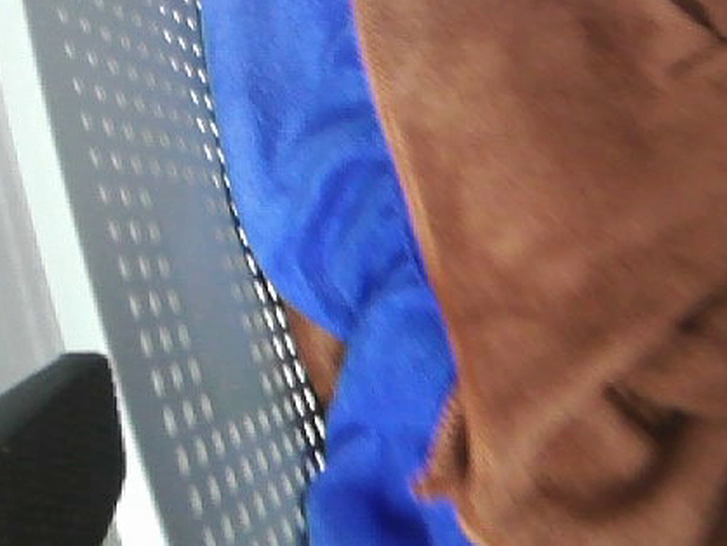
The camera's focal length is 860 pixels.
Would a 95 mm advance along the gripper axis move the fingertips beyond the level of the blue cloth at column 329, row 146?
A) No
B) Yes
A
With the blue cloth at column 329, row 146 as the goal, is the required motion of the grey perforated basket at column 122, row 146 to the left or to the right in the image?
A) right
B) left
A
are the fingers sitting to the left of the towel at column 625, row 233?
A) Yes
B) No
A
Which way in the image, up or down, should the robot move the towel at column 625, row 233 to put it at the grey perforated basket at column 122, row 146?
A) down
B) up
B
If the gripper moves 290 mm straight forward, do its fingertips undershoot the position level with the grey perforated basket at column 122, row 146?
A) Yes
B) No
B
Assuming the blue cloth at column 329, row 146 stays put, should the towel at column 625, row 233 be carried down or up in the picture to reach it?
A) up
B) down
A
